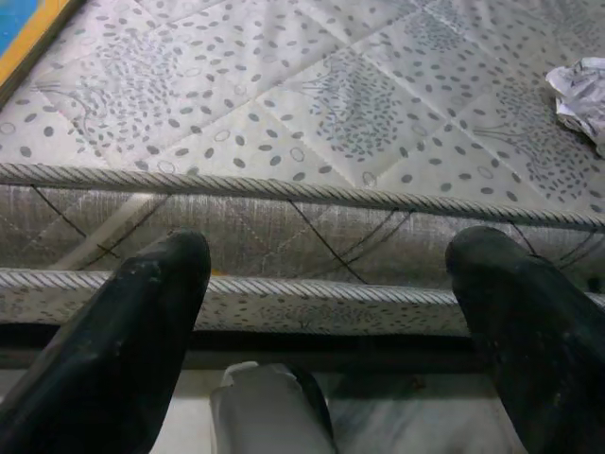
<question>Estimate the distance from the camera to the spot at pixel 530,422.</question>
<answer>~6.8 cm</answer>
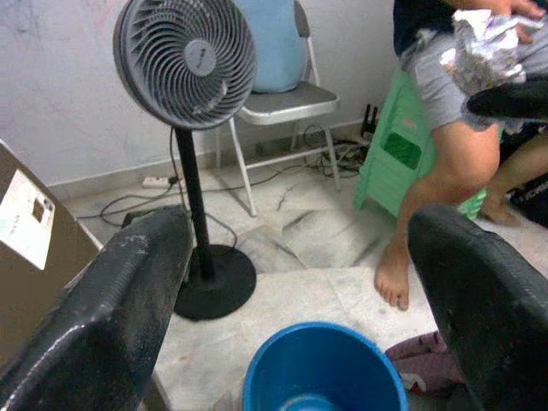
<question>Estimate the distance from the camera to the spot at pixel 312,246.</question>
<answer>~119.0 cm</answer>
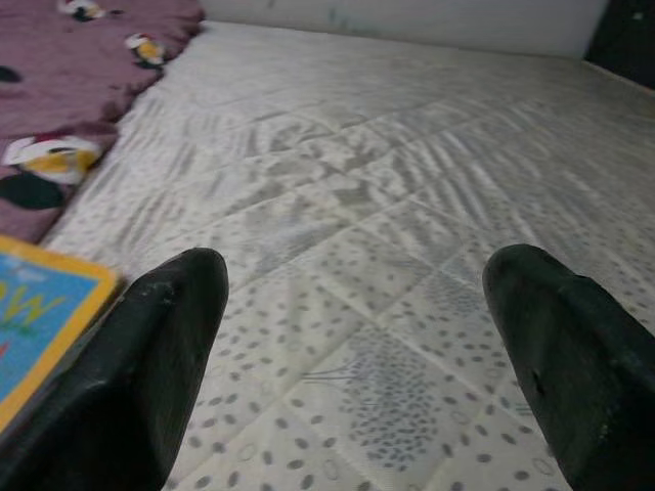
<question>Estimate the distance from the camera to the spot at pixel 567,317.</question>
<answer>~7.0 cm</answer>
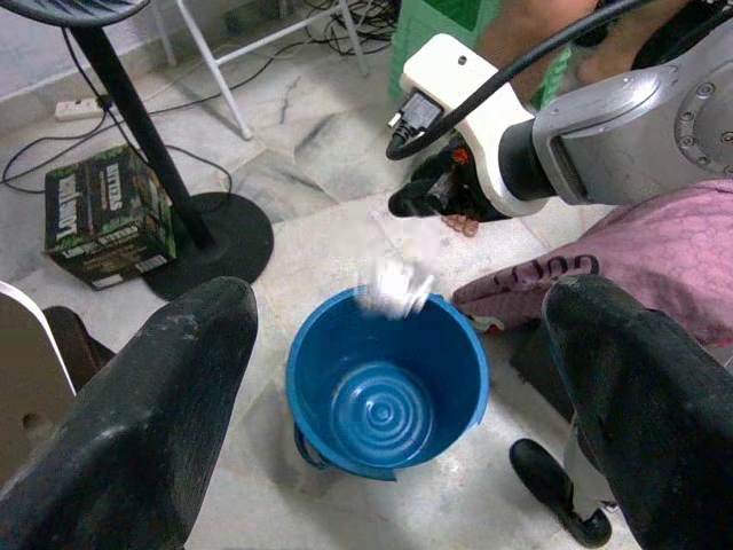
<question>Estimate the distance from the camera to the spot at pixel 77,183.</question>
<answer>~90.1 cm</answer>
